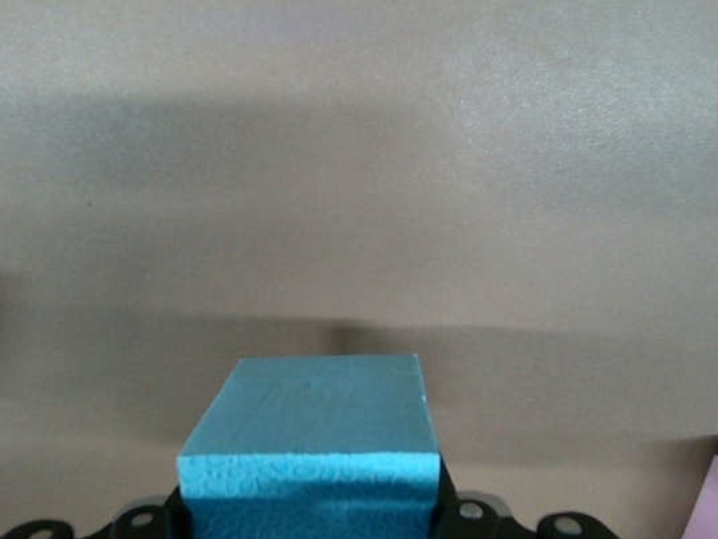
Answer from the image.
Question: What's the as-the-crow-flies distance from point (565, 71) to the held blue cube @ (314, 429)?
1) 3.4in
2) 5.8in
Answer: 2) 5.8in

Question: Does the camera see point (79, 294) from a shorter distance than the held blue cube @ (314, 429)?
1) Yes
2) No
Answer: 2) No

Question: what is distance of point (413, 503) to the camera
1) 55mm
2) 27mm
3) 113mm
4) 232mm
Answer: 3) 113mm

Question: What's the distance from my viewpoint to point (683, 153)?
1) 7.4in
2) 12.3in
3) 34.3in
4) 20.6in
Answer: 1) 7.4in

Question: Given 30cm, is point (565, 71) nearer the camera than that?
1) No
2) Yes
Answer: 2) Yes

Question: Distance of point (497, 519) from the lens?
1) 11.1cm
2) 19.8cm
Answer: 1) 11.1cm

